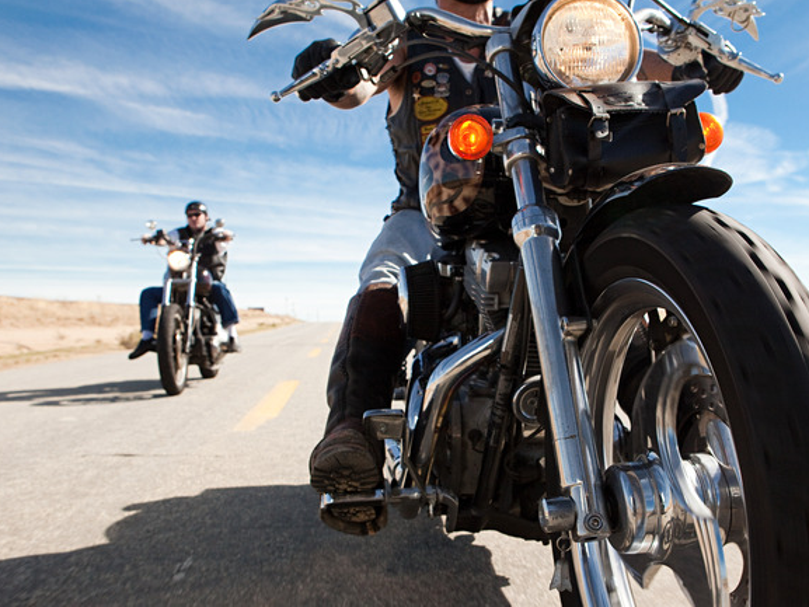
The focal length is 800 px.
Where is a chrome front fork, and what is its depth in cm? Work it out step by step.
Location: (550, 332)
Edges: (504, 34), (588, 539)
Size in pixels = sqrt((588 - 504)^2 + (539 - 34)^2) = 512 px
Actual size ≈ 73.8 cm
Distance from the camera = focal length * actual size / size in pixels = 800 * 73.8 / 512 = 115.3 cm
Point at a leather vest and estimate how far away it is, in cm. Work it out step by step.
Location: (429, 110)
Edges: (391, 210), (452, 56)
Size in pixels = sqrt((452 - 391)^2 + (210 - 56)^2) = 166 px
Actual size ≈ 38.9 cm
Distance from the camera = focal length * actual size / size in pixels = 800 * 38.9 / 166 = 187.5 cm
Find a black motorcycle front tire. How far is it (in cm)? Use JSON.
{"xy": [766, 401], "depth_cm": 89.5}
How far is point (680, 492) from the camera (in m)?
1.149
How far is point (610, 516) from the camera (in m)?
1.117
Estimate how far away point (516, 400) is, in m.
1.375
